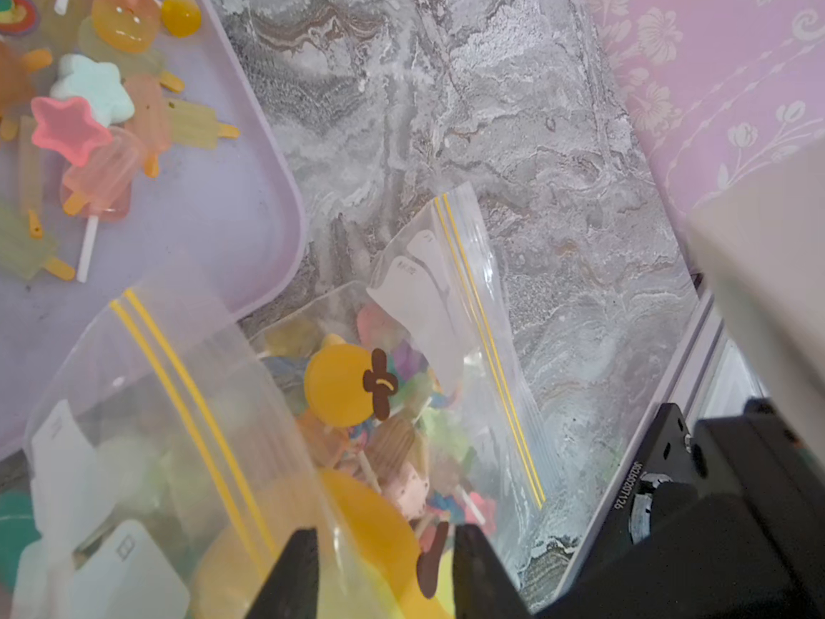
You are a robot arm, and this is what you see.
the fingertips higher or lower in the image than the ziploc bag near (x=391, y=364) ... lower
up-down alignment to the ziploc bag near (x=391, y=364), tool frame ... down 0.9 inches
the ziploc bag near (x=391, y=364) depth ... 7.2 inches
